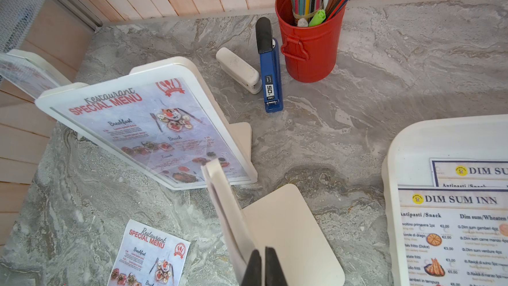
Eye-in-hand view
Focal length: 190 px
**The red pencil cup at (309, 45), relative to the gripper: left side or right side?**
right

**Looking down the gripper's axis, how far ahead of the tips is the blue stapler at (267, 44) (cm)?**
31.7 centimeters

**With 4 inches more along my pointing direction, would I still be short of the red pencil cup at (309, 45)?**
yes

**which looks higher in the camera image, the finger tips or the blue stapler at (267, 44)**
the blue stapler at (267, 44)

